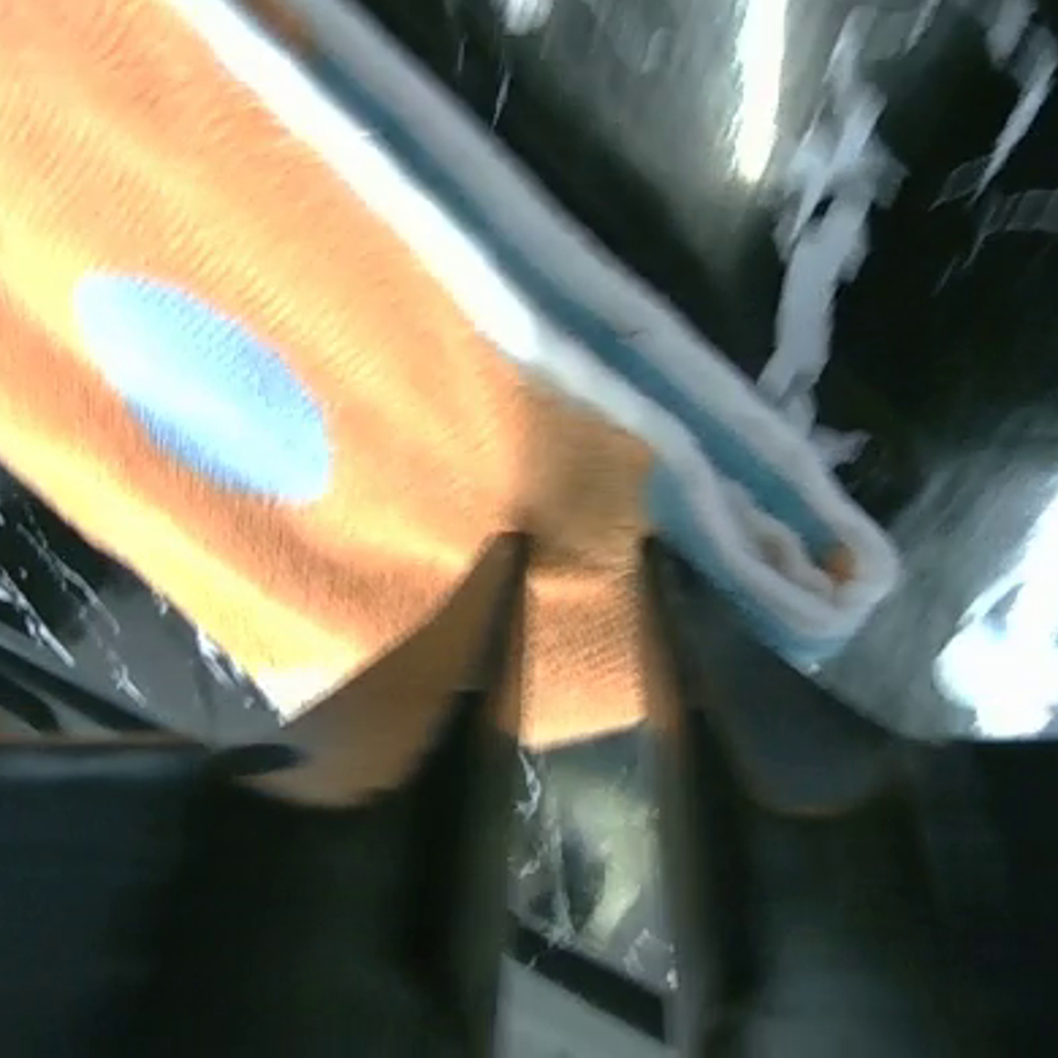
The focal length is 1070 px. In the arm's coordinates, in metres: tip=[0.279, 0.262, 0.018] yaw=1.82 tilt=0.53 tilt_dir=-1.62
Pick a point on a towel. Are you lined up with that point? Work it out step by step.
Towel: at (61, 128)
Going straight down, the gripper lands at: (581, 556)
Offset right in the picture ≈ -0.071 m
Offset up in the picture ≈ 0.052 m
Picture right, in the arm's axes = (cos(yaw), sin(yaw)) = (cos(1.82), sin(1.82)) = (-0.247, 0.969)
Picture up, in the arm's axes = (-sin(yaw), cos(yaw)) = (-0.969, -0.247)
Move = offset right × picture right + offset up × picture up = -0.071 × (-0.247, 0.969) + 0.052 × (-0.969, -0.247) = (-0.033, -0.082) m
New position = tip + move = (0.279, 0.262) + (-0.033, -0.082) = (0.246, 0.180) m
Length of the move = √((-0.033)² + (-0.082)²) = 0.088 m
Lined up (within 0.02 m)? 0.088 ≥ 0.02, so no
